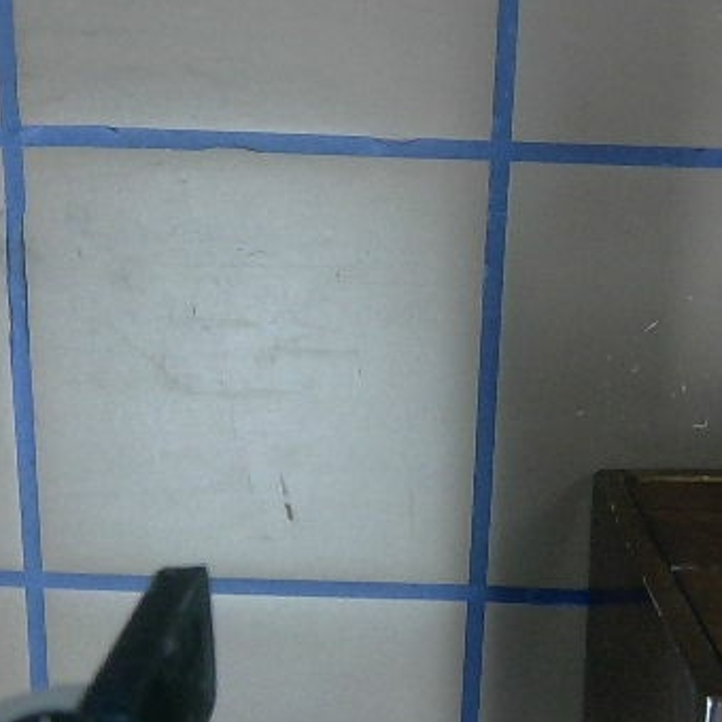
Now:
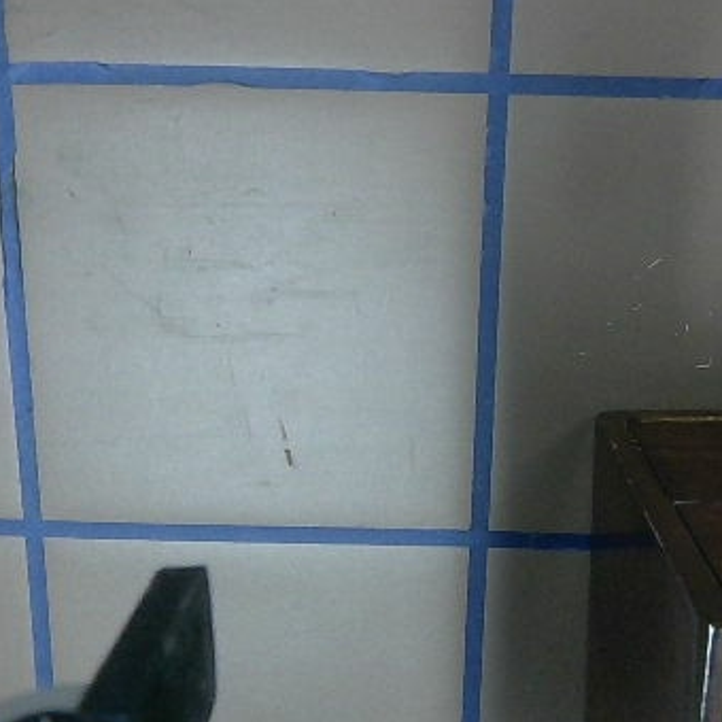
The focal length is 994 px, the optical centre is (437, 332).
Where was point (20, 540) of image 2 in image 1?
[20, 591]
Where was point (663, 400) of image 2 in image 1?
[659, 459]
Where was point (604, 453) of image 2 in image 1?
[601, 513]
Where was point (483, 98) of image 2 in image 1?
[484, 165]
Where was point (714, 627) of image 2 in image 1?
[712, 699]
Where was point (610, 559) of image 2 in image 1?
[608, 615]
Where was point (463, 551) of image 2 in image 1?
[461, 605]
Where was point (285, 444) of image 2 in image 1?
[285, 499]
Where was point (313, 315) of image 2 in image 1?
[315, 373]
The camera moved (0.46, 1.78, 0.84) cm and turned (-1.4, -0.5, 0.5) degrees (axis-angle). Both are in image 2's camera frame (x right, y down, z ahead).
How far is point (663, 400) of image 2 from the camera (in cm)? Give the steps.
Match in image 1: (659, 459)
Lens distortion: small
With the camera's turn undone = (659, 459) rotated by (1.4, 0.5, -0.5) degrees = (668, 433)
Disparity in y = 433 - 400 = 33 px
Pixels from centre = 433 - 332 = 101 px
Depth = (focal length * move down - pixels from centre * move ahead) / disparity = (994 * 1.78 - 101 * 0.84) / 33 = (1769.32 - 84.84) / 33 = 1684.48 / 33 = 51.0 cm
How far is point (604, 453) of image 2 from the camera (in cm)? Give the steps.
Match in image 1: (601, 513)
Lens distortion: small
With the camera's turn undone = (601, 513) rotated by (1.4, 0.5, -0.5) degrees = (611, 487)
Disparity in y = 487 - 453 = 34 px
Pixels from centre = 487 - 332 = 155 px
Depth = (focal length * move down - pixels from centre * move ahead) / disparity = (994 * 1.78 - 155 * 0.84) / 34 = (1769.32 - 130.2) / 34 = 1639.12 / 34 = 48.2 cm
